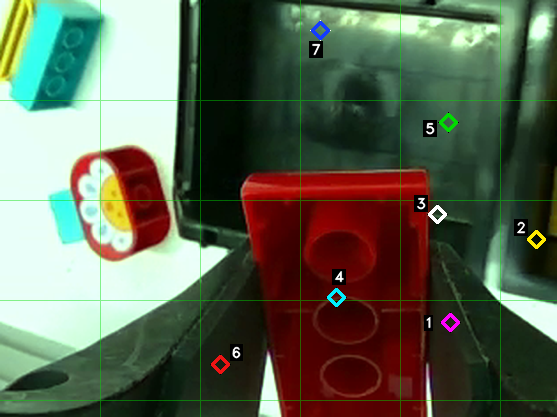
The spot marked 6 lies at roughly 0.100m from the camera.
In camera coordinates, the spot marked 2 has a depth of 0.266m.
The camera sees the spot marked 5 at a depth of 0.327m.
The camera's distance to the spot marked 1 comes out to 0.099m.
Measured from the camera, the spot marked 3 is 0.340m away.
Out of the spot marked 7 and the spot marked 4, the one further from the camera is the spot marked 7.
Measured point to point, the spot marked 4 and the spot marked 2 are 0.163m apart.
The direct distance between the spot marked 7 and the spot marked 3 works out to 0.110m.
